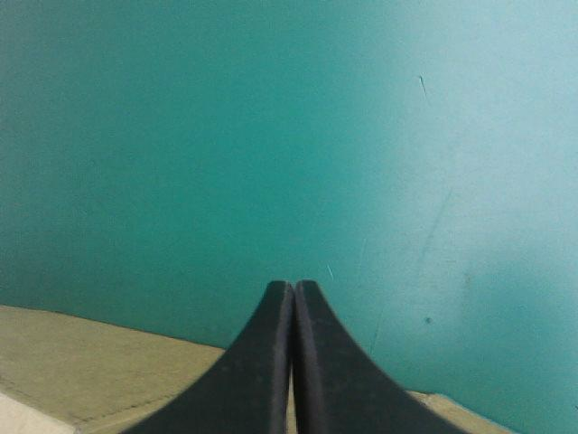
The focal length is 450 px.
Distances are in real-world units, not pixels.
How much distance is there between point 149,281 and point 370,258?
208 millimetres

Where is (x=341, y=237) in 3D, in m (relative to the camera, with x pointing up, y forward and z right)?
(-0.031, 0.338, 0.041)

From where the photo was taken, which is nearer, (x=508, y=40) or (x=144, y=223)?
(x=508, y=40)

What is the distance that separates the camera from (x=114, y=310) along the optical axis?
422 mm

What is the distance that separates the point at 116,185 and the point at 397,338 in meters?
0.30

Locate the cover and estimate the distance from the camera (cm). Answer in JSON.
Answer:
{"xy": [271, 136], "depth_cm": 37.8}

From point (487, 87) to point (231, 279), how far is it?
0.24m

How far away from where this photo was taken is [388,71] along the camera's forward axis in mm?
339

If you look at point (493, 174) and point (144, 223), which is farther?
point (144, 223)

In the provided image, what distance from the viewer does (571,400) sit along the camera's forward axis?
0.837 feet

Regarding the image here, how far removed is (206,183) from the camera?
0.40m

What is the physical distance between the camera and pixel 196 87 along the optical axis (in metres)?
0.42

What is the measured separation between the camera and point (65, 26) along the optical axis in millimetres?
487

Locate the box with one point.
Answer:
[89, 353]

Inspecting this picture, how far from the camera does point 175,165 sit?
419mm

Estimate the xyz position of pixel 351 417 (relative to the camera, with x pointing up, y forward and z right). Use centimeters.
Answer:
(-3.1, 6.3, 0.9)

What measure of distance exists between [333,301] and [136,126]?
0.26 meters

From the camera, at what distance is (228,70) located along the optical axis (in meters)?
0.41
